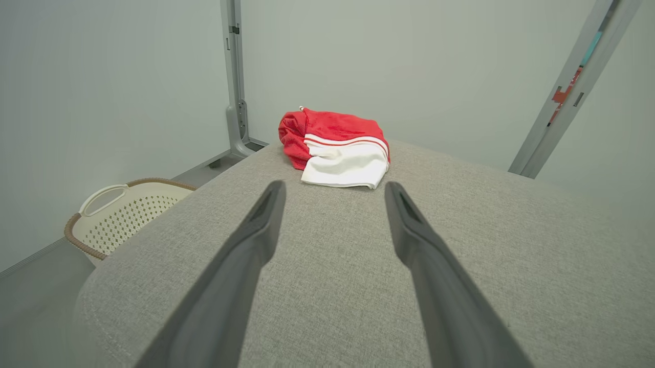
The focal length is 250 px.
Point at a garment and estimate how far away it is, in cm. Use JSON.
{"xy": [337, 162], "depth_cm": 33.8}
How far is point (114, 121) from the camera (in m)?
0.569
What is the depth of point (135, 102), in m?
0.598
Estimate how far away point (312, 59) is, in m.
0.815
